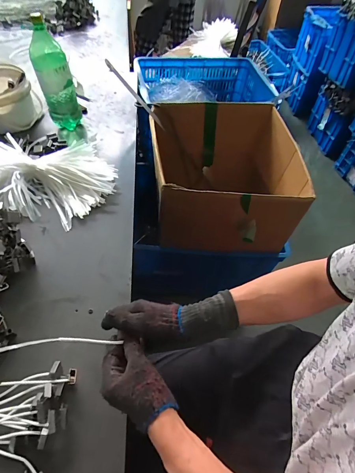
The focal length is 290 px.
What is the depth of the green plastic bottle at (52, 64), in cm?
88.9
